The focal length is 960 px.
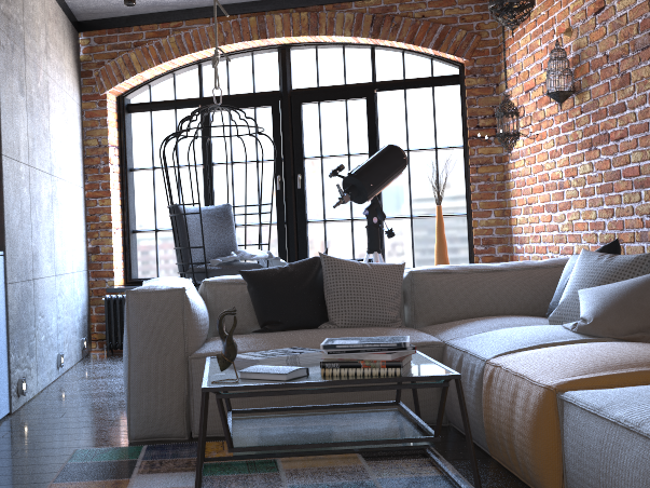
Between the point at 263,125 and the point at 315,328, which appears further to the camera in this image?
the point at 263,125

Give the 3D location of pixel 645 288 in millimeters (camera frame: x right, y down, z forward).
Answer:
(1198, 166, 3679)

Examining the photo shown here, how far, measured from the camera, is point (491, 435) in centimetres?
343

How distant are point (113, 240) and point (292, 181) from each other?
155 cm

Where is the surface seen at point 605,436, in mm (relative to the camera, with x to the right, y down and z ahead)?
(708, 487, 2491)

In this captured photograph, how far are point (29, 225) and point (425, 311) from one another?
2.34m

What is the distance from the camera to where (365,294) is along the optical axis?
4.62 m

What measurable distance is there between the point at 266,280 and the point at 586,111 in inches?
84.4

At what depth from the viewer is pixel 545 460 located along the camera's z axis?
2904 mm

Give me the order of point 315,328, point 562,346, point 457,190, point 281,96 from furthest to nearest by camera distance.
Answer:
point 457,190 → point 281,96 → point 315,328 → point 562,346

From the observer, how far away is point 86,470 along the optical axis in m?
3.52

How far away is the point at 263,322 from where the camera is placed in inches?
182

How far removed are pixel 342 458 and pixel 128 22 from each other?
5.11 metres

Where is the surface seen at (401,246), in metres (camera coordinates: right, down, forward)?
(3.57, 0.12, 45.23)

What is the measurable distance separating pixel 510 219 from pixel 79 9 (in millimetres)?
3683

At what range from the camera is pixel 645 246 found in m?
4.83

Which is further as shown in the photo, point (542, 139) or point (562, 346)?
point (542, 139)

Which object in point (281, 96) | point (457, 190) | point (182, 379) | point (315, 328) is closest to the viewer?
point (182, 379)

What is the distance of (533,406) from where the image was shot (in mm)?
2961

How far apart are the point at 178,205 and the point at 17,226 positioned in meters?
1.06

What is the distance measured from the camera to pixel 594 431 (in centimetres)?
256

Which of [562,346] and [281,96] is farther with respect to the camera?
[281,96]

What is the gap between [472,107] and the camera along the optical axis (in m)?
7.16
